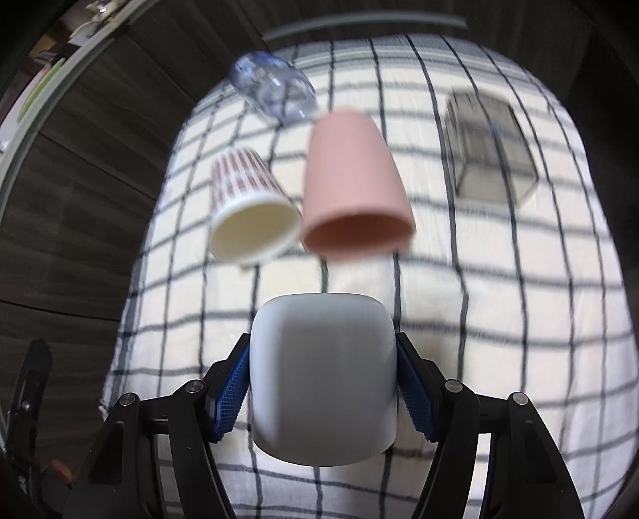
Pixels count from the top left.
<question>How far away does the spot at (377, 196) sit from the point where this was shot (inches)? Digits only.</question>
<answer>5</answer>
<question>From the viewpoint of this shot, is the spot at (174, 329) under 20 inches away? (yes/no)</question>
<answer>yes</answer>
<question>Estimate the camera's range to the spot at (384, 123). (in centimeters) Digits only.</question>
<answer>21</answer>
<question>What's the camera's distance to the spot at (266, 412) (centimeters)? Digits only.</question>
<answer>8</answer>
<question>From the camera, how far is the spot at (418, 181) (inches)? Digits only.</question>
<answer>8</answer>
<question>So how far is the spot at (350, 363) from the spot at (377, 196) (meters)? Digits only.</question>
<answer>0.09</answer>
